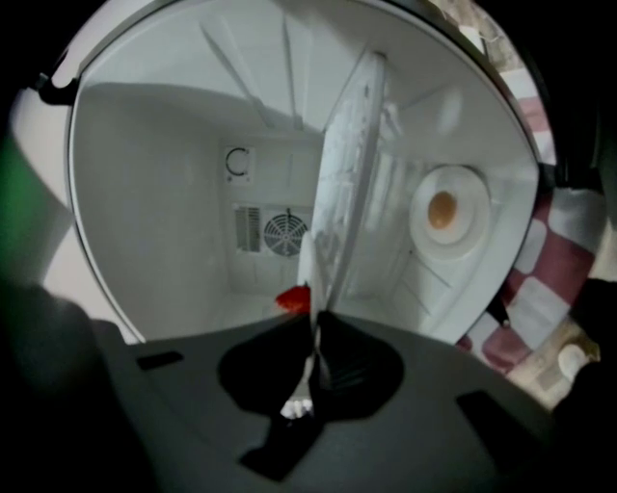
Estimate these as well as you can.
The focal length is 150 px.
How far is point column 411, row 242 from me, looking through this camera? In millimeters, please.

257 millimeters

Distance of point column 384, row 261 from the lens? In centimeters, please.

30.3 centimeters

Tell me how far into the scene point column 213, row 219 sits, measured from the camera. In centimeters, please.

22.3 centimeters

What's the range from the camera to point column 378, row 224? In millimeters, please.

269 millimeters

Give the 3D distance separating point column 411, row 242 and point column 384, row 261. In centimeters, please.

7.3 centimeters

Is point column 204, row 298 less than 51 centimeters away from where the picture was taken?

yes

